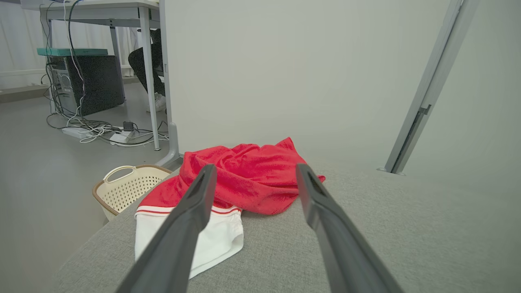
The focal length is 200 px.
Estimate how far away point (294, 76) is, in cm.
72.7
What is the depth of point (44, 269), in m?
0.529
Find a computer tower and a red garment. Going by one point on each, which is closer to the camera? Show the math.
Computer tower: pixel (103, 98), depth ≈ 170.3 cm
Red garment: pixel (255, 187), depth ≈ 27.1 cm
Depths: 27.1 < 170.3
Answer: red garment
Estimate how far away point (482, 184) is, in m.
0.675
